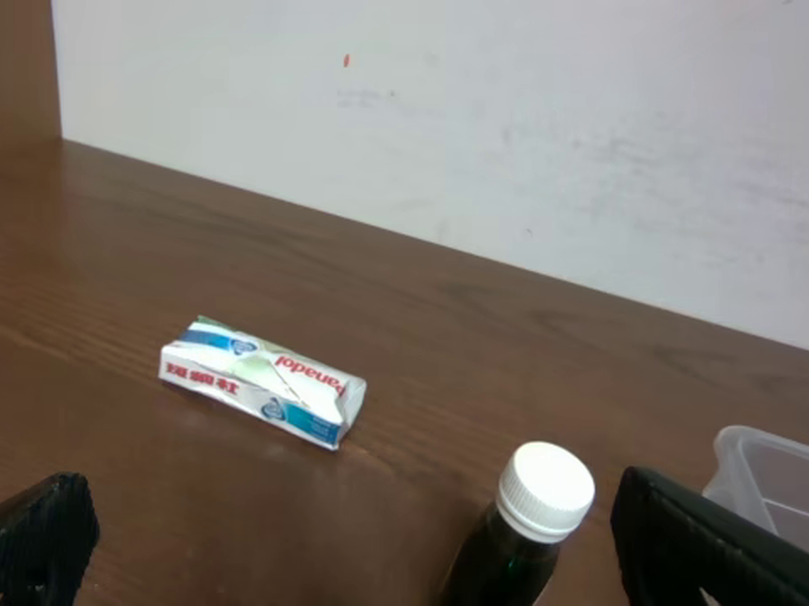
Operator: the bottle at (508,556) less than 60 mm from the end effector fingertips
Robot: No.
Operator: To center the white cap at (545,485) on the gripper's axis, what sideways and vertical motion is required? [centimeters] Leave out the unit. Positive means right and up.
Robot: [6.9, -6.3]
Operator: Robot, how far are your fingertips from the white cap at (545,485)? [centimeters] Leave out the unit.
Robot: 11.5
